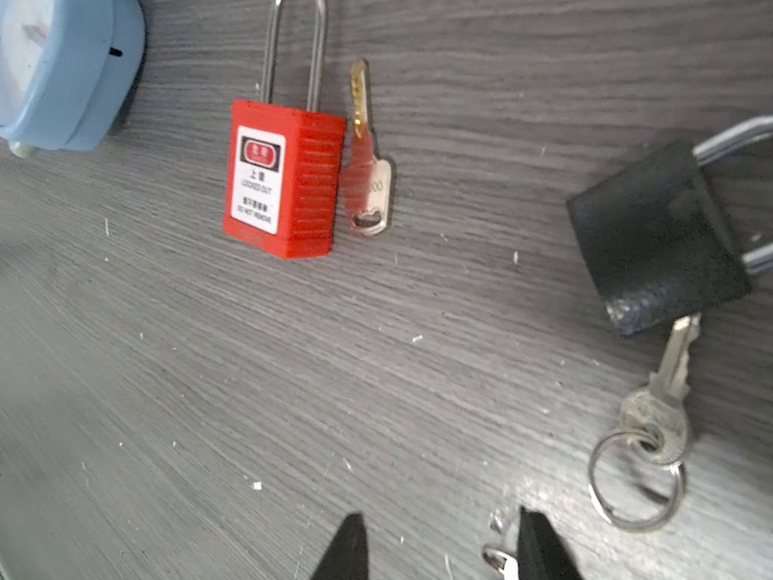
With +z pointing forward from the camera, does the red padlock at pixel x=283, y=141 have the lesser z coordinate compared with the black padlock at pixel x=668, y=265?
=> no
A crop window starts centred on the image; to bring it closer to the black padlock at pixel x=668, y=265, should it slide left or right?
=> right
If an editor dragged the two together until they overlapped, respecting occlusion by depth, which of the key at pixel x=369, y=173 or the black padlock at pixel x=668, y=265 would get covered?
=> the key
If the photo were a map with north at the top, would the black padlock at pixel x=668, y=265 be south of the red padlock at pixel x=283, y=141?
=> yes
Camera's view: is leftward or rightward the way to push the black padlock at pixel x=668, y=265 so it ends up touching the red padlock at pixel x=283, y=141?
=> leftward
